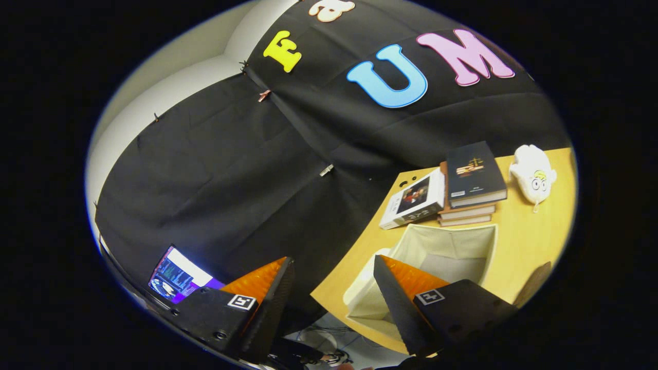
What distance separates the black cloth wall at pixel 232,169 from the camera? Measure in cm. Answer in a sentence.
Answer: The black cloth wall at pixel 232,169 lies at roughly 80.3cm from the camera.
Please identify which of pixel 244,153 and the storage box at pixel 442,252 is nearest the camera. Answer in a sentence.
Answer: Of the storage box at pixel 442,252 and pixel 244,153, the one nearer the lens is the storage box at pixel 442,252.
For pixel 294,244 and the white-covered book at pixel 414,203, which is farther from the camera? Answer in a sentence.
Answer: When pixel 294,244 and the white-covered book at pixel 414,203 are compared by camera distance, the farther is pixel 294,244.
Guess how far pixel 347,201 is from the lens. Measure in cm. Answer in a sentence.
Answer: In this image, the depth of pixel 347,201 is roughly 109.3cm.
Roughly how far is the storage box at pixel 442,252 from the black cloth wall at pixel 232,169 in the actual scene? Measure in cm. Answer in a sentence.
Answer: The black cloth wall at pixel 232,169 lies at a distance from the storage box at pixel 442,252 of about 99.6cm.
